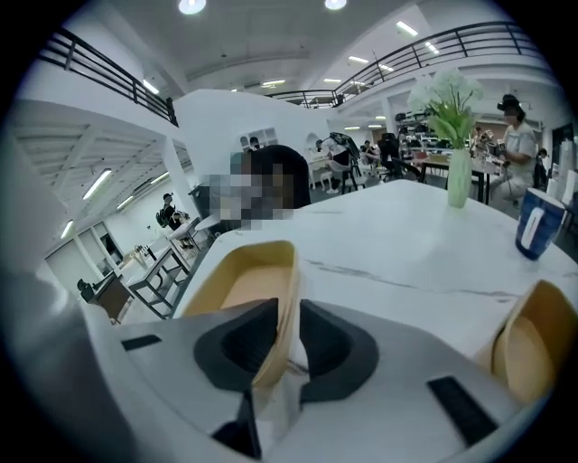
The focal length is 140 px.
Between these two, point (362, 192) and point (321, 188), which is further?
point (321, 188)

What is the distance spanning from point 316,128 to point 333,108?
58.67 inches

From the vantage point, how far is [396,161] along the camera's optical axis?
4.915 ft

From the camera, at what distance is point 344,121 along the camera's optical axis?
12.429 feet

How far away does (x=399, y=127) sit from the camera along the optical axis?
8.750 ft

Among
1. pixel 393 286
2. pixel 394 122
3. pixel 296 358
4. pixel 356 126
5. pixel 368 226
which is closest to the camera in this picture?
pixel 296 358

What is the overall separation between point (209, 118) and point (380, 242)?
424.7 centimetres

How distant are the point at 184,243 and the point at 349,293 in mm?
3201

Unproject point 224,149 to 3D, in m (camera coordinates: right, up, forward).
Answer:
(-1.624, 2.037, 2.831)

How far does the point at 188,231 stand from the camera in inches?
82.89

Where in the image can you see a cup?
(537, 222)

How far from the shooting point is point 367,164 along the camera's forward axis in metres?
3.558

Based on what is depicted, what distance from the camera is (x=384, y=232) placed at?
20.7cm

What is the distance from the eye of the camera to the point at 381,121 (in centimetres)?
310.7

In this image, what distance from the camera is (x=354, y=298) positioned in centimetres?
13.1

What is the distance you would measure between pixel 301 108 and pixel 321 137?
102.5 cm

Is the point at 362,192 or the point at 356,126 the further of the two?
the point at 356,126

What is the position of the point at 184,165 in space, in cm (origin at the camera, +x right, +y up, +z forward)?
(-276.8, 174.7, 280.3)
